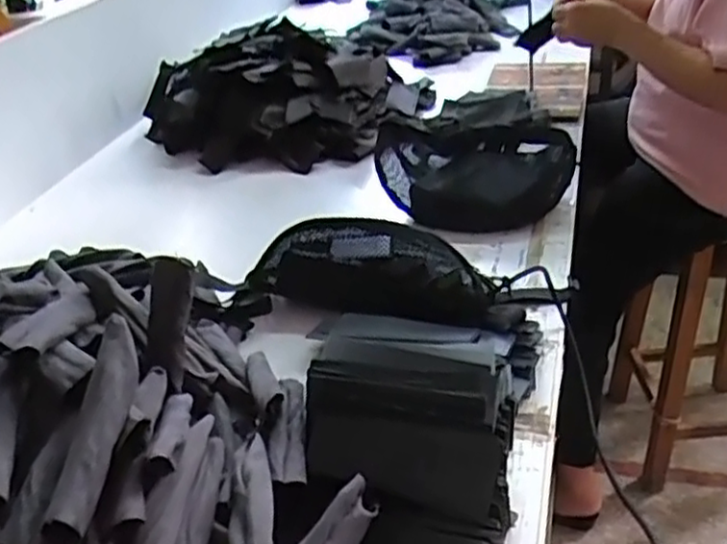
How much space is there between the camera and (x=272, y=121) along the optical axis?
116.5 centimetres

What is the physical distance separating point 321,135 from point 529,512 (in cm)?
75.5

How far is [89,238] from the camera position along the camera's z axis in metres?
1.194

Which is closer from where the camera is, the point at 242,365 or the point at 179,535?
the point at 179,535

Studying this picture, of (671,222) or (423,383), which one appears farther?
(671,222)

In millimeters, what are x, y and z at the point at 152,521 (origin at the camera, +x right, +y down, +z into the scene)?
(-142, 167, 478)

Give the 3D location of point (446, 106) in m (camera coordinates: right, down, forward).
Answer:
(0.139, -0.277, 1.184)

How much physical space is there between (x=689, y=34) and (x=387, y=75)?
0.512m

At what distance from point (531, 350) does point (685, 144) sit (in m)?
0.533

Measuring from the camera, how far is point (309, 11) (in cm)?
203.0

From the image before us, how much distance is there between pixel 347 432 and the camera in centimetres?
57.4

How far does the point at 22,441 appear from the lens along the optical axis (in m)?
0.486

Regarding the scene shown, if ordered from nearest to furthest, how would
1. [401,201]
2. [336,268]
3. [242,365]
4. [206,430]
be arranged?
[206,430] → [242,365] → [336,268] → [401,201]

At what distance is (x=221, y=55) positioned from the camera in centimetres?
120.1

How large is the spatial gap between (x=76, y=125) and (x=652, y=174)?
1.009m

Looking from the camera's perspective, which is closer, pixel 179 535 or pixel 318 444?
pixel 179 535

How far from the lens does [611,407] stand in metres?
1.679

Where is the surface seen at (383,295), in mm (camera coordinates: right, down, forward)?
(23, 27, 815)

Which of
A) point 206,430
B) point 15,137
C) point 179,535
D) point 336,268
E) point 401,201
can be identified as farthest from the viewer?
point 15,137

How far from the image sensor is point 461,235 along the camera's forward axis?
0.945m

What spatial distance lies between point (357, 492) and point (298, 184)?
69.4 centimetres

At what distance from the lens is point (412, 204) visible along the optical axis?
3.186ft

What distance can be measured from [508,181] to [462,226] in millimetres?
84
